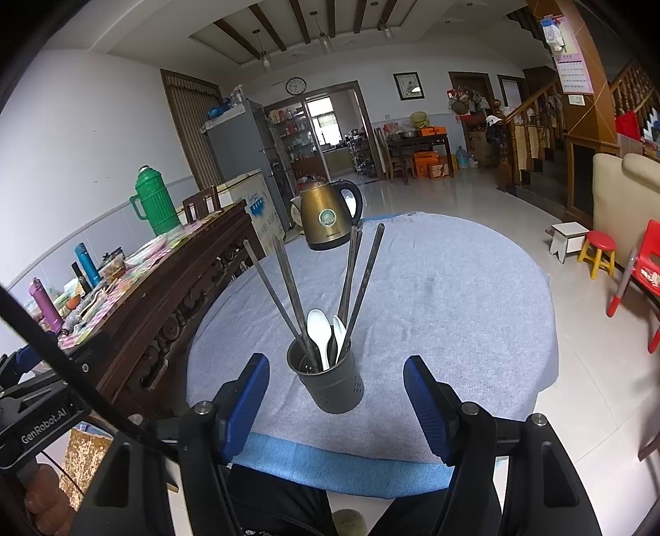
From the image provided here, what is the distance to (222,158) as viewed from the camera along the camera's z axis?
255.0 cm

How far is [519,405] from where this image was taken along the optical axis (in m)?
0.23

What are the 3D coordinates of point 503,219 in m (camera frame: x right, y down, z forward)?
(1.578, -0.663, 1.915)

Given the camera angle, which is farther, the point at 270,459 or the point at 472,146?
the point at 472,146

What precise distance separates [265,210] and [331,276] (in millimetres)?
2038

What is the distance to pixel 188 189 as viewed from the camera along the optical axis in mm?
2047

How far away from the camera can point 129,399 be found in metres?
0.34

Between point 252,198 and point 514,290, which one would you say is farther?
point 252,198

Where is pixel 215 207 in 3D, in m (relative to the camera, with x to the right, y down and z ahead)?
(-0.709, -0.497, 1.342)

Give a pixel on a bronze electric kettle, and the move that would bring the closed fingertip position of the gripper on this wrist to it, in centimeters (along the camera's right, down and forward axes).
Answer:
(327, 218), offset (-2.1, -25.2, 60.4)

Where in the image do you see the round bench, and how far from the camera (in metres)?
(453, 297), 0.443 metres

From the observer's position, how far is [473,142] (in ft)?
11.87

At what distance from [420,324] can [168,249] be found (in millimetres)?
691

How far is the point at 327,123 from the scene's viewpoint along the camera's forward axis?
158.59 inches

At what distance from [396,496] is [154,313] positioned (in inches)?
22.81

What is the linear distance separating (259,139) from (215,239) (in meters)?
2.35

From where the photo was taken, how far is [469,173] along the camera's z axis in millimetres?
3526

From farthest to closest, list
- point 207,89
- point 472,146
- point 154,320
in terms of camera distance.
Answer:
point 472,146
point 207,89
point 154,320

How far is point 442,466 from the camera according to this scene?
214 millimetres

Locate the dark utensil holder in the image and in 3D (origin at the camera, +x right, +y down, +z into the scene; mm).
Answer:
(334, 383), at (0, 107, 278)
